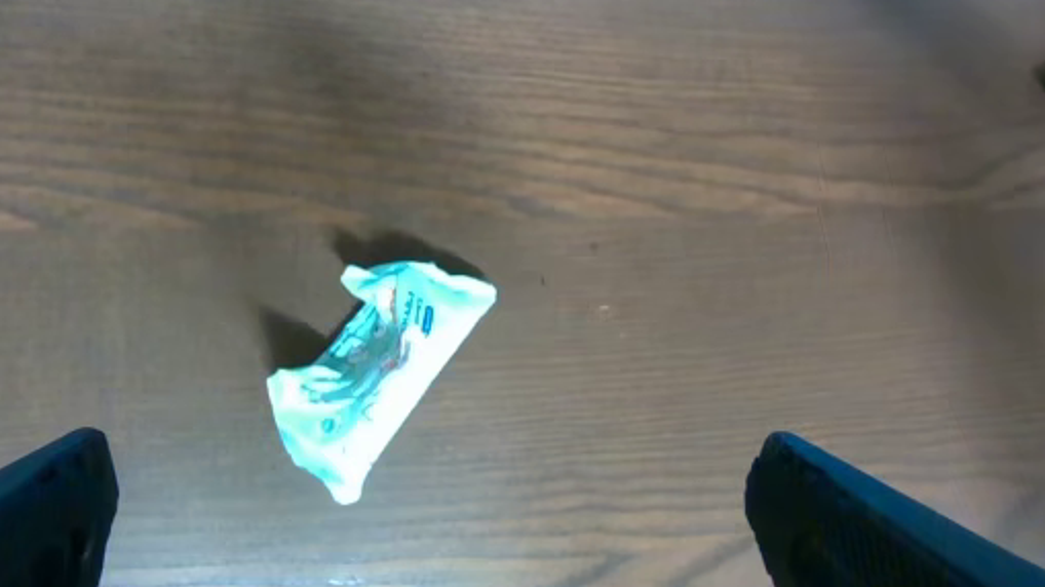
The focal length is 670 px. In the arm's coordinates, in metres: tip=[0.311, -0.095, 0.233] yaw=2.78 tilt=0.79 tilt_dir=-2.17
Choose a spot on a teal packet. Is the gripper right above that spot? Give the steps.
Teal packet: at (343, 399)
Going straight down, the gripper lands at: (314, 448)
Error right in the image ≈ 0.012 m
Error up in the image ≈ 0.021 m
Image right, in the arm's axes = (cos(yaw), sin(yaw)) = (cos(2.78), sin(2.78)) = (-0.935, 0.354)
Image up, in the arm's axes = (-sin(yaw), cos(yaw)) = (-0.354, -0.935)
Move = error right × image right + error up × image up = 0.012 × (-0.935, 0.354) + 0.021 × (-0.354, -0.935) = (-0.019, -0.015) m
Target = tip + move = (0.311, -0.095) + (-0.019, -0.015) = (0.292, -0.110) m
Distance to move = √((-0.019)² + (-0.015)²) = 0.024 m
Lined up (within 0.02 m)? 0.024 ≥ 0.02, so no
